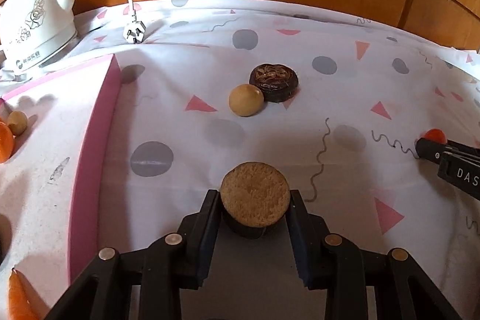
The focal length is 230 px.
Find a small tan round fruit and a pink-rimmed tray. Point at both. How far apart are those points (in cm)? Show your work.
Small tan round fruit: pixel (246, 100), depth ~ 16.9 cm
Pink-rimmed tray: pixel (69, 118), depth ~ 15.5 cm
Difference in the image plane ~ 16.3 cm
Depth difference = 16.9 - 15.5 = 1.4 cm
Total distance = sqrt(difference in the image plane**2 + depth difference**2) = sqrt(16.3**2 + 1.4**2) = 16.4 cm
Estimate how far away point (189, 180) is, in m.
0.13
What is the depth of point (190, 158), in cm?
14.4
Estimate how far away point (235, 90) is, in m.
0.17
